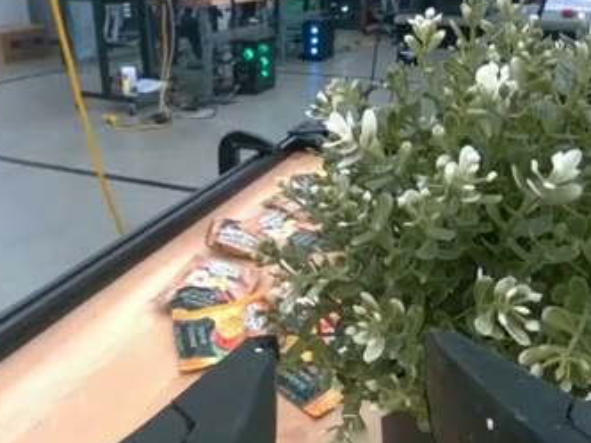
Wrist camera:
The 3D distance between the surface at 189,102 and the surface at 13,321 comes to three hundred ninety-seven centimetres.
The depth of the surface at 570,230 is sixteen centimetres.
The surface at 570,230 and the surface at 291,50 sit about five hundred forty-four centimetres from each other.
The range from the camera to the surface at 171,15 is four hundred two centimetres.
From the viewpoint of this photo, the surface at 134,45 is four hundred thirty centimetres away.
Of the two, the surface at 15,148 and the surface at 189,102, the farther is the surface at 189,102.
